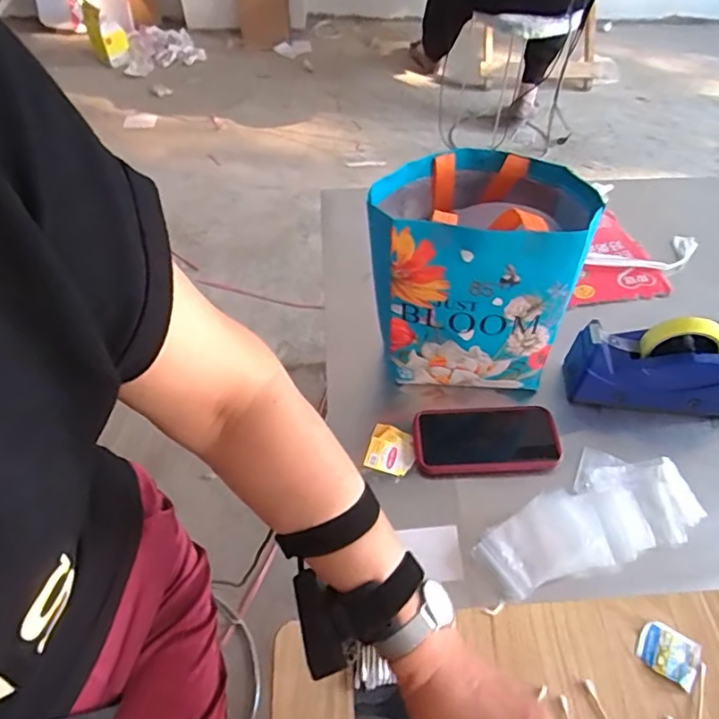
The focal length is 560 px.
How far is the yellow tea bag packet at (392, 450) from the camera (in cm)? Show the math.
Opposite edges: (367, 447), (415, 461)
Real size ≈ 5.9 cm
Size in pixels = √((415 − 367)² + (461 − 447)²) = 50 px
Depth = focal length × real size ÷ size in pixels = 560 × 5.9 ÷ 50 = 66.1 cm
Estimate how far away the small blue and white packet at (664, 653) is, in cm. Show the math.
Opposite edges: (638, 634), (698, 672)
Real size ≈ 6.1 cm
Size in pixels = √((698 − 638)² + (672 − 634)²) = 71 px
Depth = focal length × real size ÷ size in pixels = 560 × 6.1 ÷ 71 = 48.1 cm
